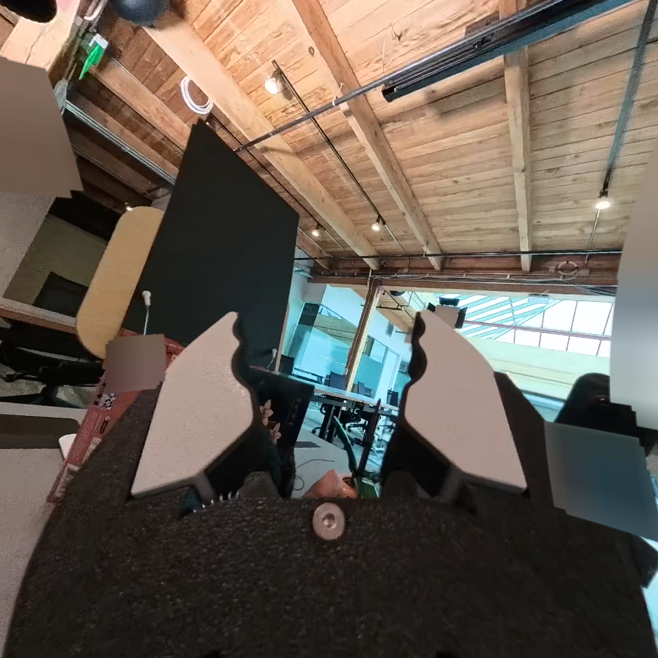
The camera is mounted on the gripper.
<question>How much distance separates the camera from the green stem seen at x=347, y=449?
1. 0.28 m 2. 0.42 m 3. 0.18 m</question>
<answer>2. 0.42 m</answer>
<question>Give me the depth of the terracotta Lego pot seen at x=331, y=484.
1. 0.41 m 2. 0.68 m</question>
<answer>1. 0.41 m</answer>
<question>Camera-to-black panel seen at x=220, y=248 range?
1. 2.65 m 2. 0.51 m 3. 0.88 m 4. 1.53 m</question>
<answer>2. 0.51 m</answer>
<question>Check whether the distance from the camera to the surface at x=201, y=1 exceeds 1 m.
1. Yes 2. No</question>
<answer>1. Yes</answer>
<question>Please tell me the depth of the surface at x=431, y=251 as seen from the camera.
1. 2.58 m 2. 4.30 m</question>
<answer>2. 4.30 m</answer>
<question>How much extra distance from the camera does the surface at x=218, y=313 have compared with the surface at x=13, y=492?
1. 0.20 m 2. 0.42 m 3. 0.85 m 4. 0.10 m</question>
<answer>1. 0.20 m</answer>
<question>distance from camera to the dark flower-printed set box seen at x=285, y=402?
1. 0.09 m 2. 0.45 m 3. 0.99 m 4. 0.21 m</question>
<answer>2. 0.45 m</answer>
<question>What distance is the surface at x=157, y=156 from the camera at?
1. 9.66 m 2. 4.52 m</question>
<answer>2. 4.52 m</answer>
